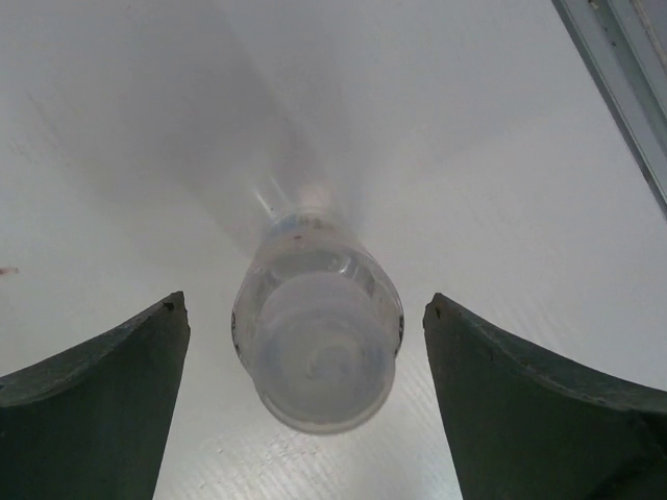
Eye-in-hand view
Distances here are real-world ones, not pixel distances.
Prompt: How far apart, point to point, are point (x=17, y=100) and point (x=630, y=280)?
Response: 27.8 centimeters

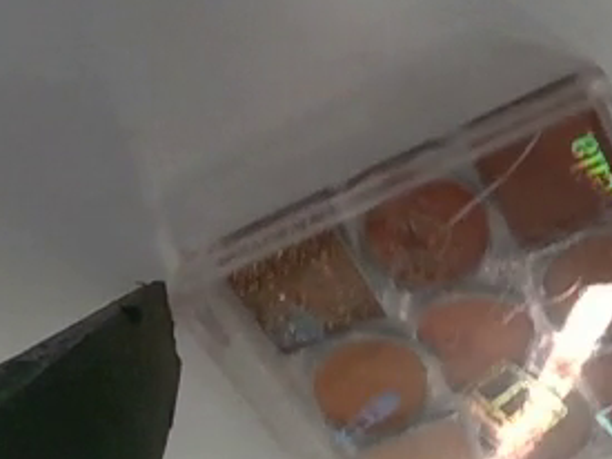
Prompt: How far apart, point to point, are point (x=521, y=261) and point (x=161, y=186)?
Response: 5.6 centimeters

